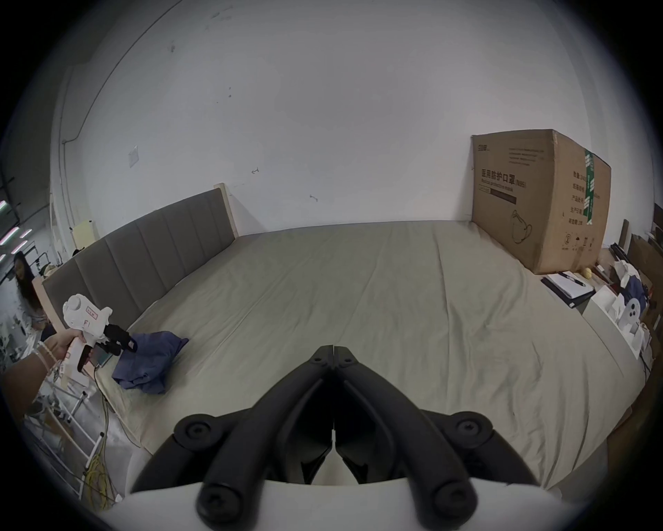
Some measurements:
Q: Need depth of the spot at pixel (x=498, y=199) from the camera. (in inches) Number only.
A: 25.5
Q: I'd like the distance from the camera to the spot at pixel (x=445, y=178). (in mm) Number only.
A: 896
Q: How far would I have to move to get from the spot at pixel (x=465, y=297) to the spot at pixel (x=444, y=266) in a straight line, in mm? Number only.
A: 161
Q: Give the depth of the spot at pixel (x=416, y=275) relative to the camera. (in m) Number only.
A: 0.559
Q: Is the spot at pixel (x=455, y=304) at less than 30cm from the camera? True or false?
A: false
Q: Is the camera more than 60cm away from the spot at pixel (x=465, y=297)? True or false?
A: false
